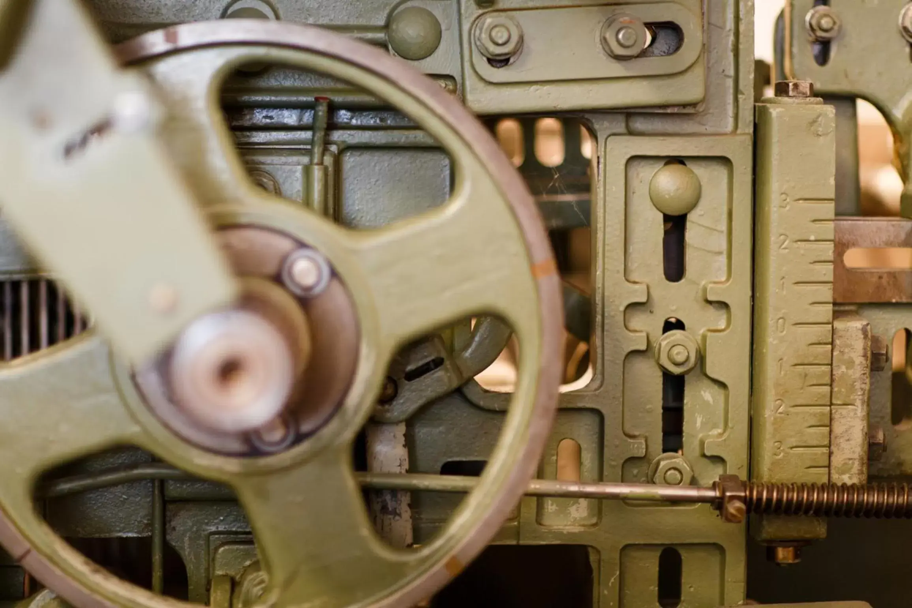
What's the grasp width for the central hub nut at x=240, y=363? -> 3.1 centimetres wide.
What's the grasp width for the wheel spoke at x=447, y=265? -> 2.5 centimetres wide.
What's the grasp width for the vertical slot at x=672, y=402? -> 0.6 centimetres wide.
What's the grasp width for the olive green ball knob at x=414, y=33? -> 1.4 centimetres wide.
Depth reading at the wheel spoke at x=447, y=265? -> That's 28.6 centimetres.
